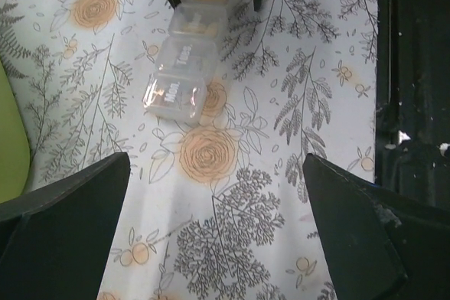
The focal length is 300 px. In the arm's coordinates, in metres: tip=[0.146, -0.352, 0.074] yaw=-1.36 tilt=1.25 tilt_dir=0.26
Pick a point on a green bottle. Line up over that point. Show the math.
Green bottle: at (5, 151)
Where the gripper would land: (230, 180)
Offset right in the image ≈ -0.143 m
Offset up in the image ≈ 0.015 m
Image right, in the arm's axes = (cos(yaw), sin(yaw)) = (cos(-1.36), sin(-1.36)) = (0.209, -0.978)
Image up, in the arm's axes = (-sin(yaw), cos(yaw)) = (0.978, 0.209)
Move = offset right * image right + offset up * image up = -0.143 * (0.209, -0.978) + 0.015 * (0.978, 0.209) = (-0.015, 0.143) m
Target = tip + move = (0.146, -0.352) + (-0.015, 0.143) = (0.131, -0.209) m
Length of the move = sqrt((-0.015)^2 + 0.143^2) = 0.144 m
Lined up before the move (within 0.02 m)? 0.144 >= 0.02, so no
